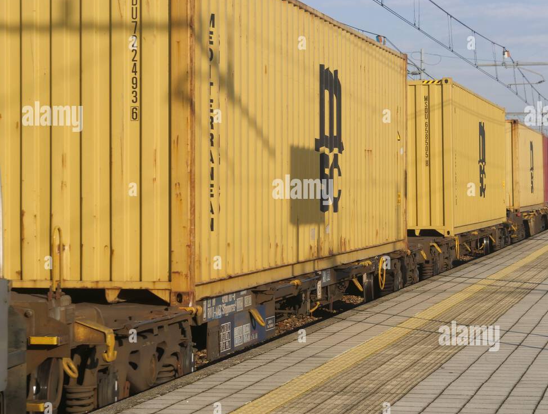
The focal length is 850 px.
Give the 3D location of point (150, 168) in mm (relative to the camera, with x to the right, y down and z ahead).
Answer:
(-1078, -340, 7502)

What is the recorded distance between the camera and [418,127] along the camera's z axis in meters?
17.9

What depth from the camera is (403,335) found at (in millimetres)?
10140

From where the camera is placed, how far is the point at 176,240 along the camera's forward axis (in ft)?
24.3

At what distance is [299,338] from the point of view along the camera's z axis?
395 inches

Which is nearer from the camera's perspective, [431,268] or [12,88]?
[12,88]

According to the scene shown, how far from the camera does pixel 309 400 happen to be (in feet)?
22.7

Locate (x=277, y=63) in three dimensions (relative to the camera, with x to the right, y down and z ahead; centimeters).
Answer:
(4, -164, 980)

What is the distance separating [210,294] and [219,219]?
0.71m

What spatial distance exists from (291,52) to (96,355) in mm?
4886

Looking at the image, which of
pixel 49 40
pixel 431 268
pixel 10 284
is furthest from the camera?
pixel 431 268

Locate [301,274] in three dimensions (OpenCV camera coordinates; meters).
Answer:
(0.35, 0.84, 10.61)

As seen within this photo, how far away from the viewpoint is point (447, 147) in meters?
17.6

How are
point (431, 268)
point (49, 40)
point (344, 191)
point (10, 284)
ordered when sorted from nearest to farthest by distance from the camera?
1. point (10, 284)
2. point (49, 40)
3. point (344, 191)
4. point (431, 268)

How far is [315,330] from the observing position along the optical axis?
1067 centimetres

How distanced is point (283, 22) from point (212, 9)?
2099mm

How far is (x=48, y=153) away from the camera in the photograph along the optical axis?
760 cm

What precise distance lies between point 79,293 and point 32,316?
57.4 inches

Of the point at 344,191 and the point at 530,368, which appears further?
the point at 344,191

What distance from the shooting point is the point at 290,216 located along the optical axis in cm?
1007

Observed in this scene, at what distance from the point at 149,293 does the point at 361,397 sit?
208 centimetres

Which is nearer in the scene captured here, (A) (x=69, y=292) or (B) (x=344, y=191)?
(A) (x=69, y=292)

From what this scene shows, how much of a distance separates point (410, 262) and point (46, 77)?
982cm
